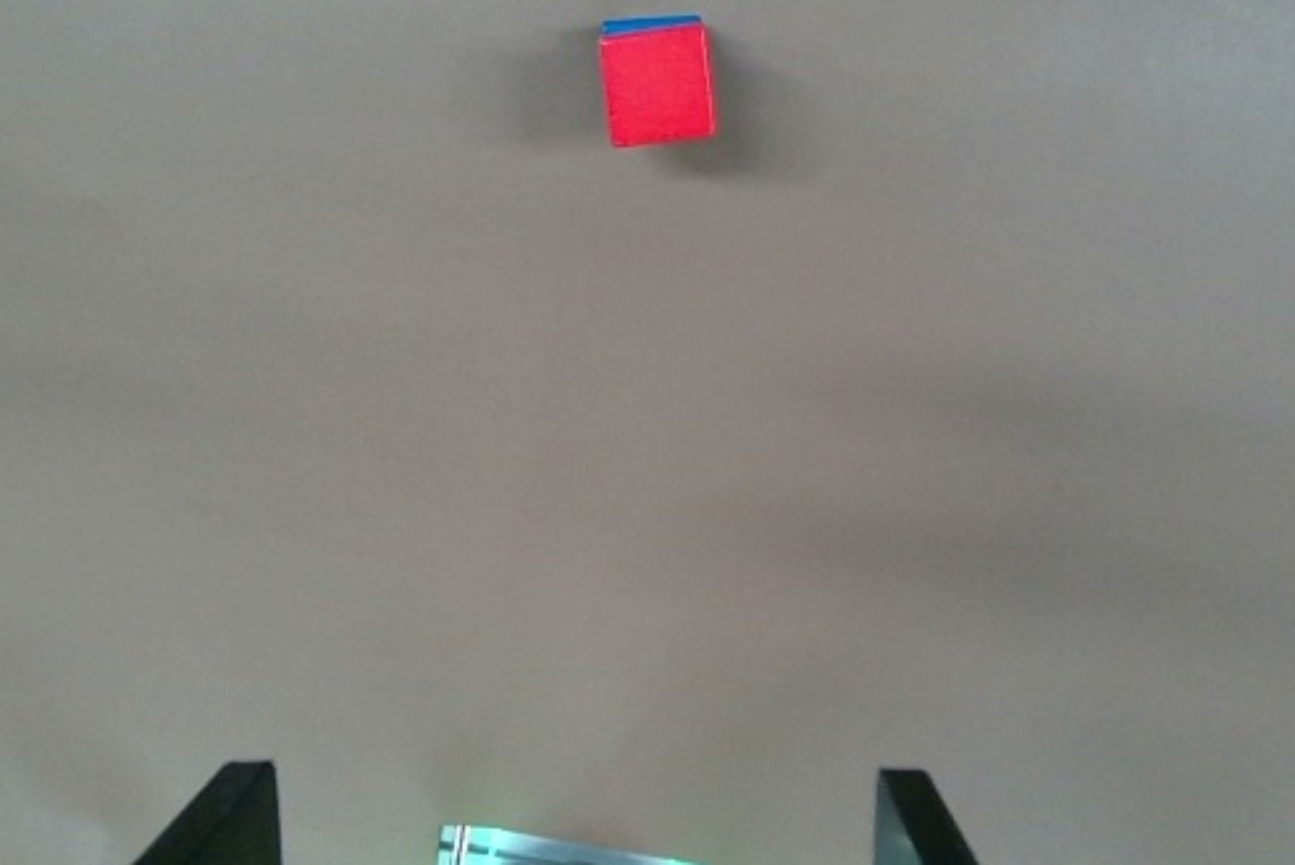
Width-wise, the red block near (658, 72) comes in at 2 inches.
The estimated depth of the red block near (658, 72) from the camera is 19 inches.
